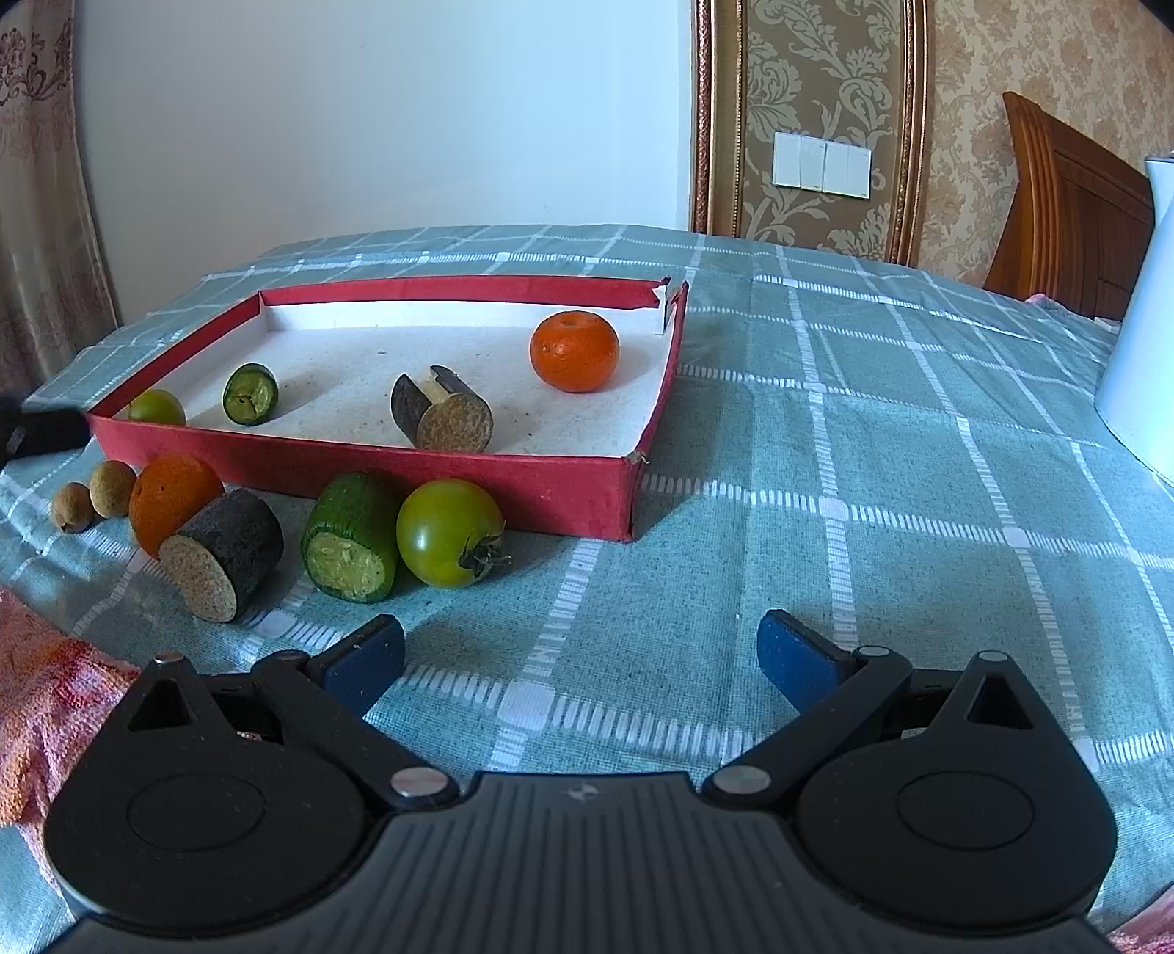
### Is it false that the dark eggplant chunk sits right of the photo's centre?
yes

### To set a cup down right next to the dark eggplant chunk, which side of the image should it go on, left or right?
left

